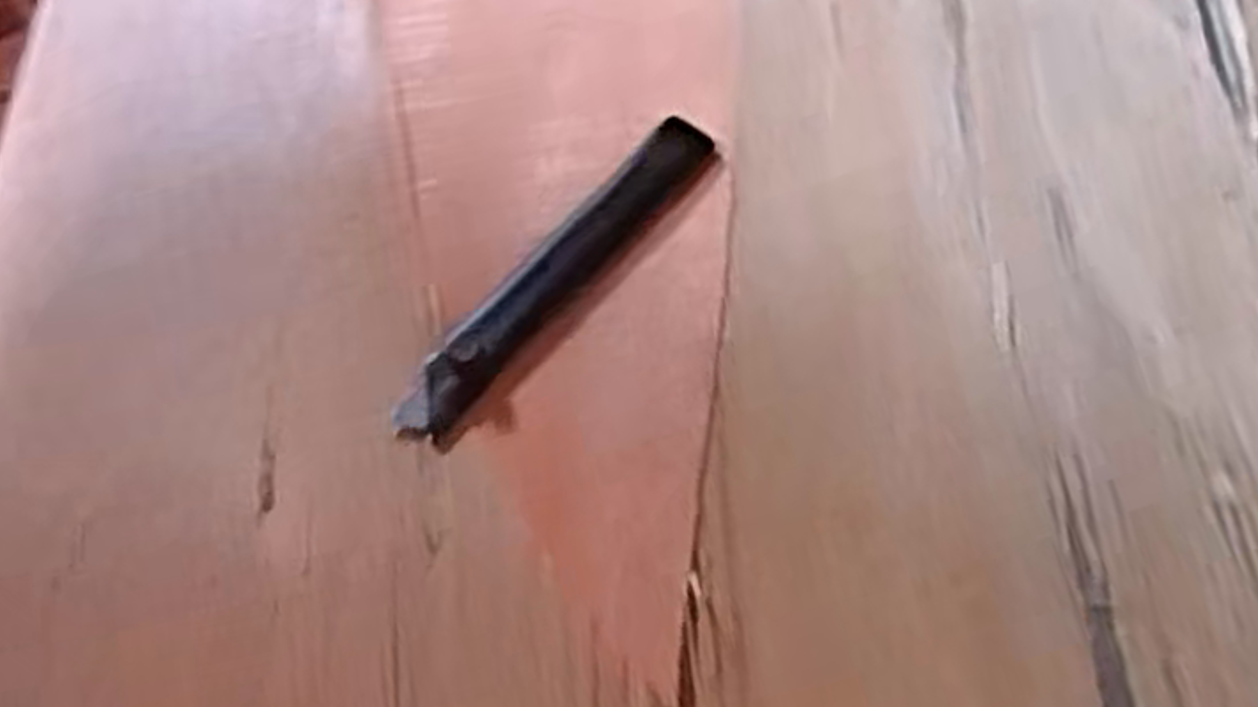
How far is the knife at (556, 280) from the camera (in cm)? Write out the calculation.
Edge pixels: (700, 129), (397, 439)
Actual size across the view ≈ 14.8 cm
Apparent size = √((700 - 397)² + (439 - 129)²) = 433 px
Focal length ≈ 1300 px
Distance = focal length × actual size / apparent size = 1300 × 14.8 / 433 = 44.4 cm
